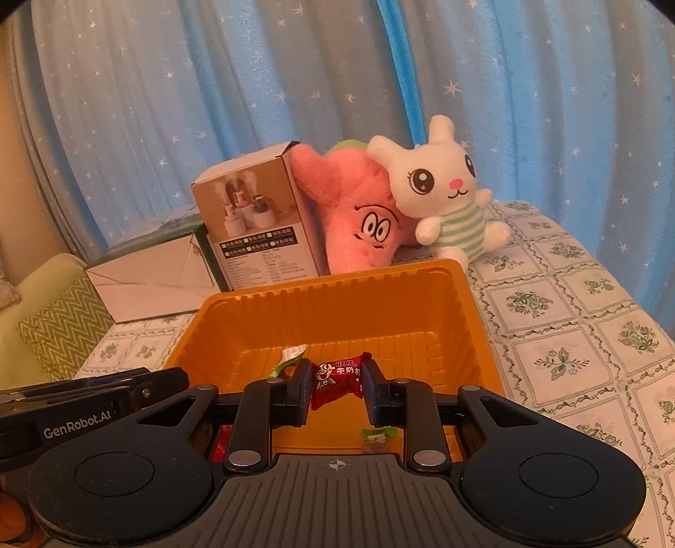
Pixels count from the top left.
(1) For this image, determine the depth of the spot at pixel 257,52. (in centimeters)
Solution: 50.2
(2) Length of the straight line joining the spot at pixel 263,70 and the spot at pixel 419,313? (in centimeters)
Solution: 58.2
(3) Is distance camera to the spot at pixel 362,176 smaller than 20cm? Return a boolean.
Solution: false
